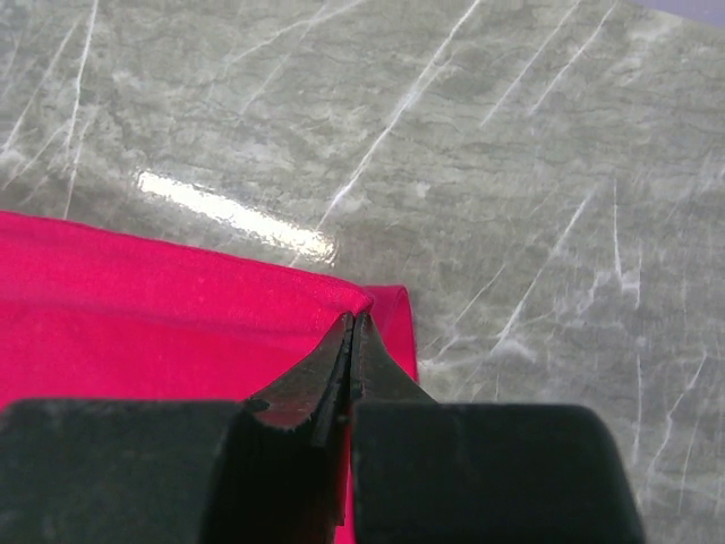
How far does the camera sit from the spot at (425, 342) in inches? 10
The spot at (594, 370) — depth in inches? 9
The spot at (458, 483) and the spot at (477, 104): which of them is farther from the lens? spot at (477, 104)
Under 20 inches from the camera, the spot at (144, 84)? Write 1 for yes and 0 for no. 1
